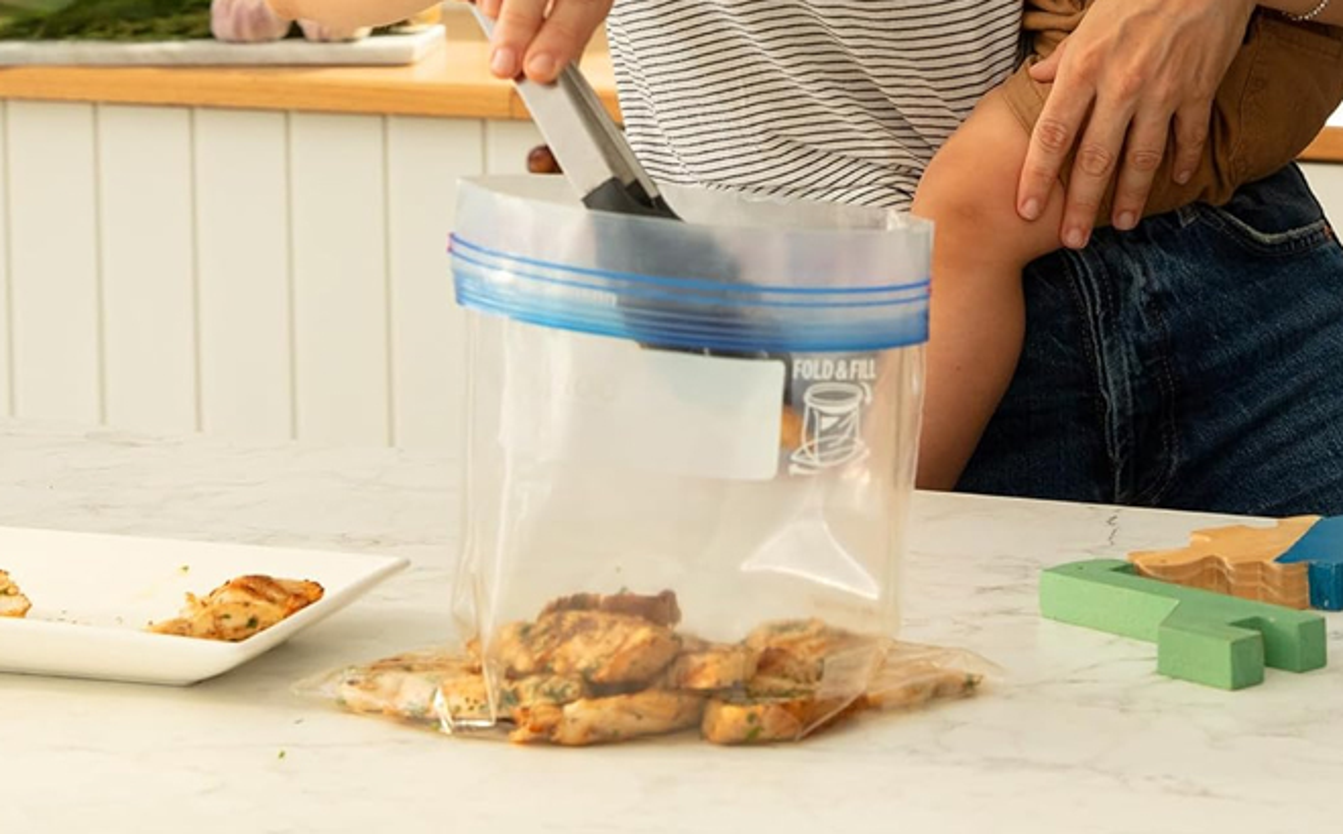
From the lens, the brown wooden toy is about 1.5 m away.
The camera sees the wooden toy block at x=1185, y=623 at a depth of 1.4 m.
